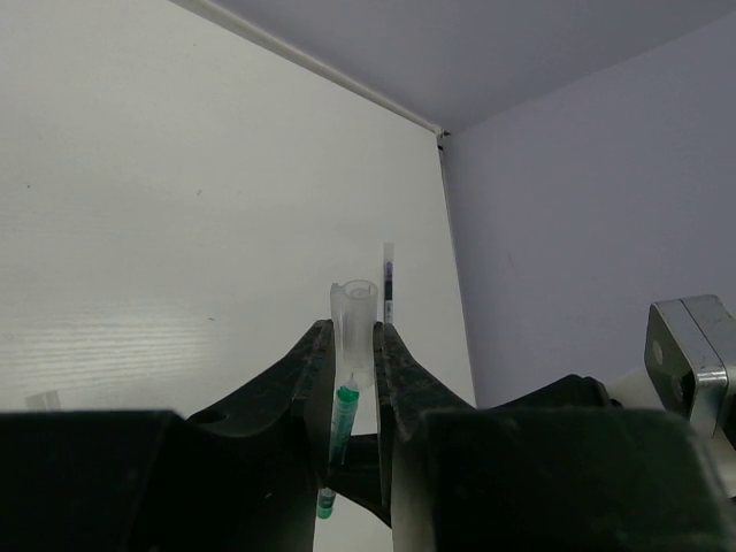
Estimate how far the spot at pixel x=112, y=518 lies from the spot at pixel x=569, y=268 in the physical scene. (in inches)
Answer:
29.1 in
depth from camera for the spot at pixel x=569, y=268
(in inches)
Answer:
27.2 in
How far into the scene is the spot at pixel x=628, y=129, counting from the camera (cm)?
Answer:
64.9 cm
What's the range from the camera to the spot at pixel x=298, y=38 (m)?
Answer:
0.552 m
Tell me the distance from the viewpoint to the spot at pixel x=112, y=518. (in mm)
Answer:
30 mm
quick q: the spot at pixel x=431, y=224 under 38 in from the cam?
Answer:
yes
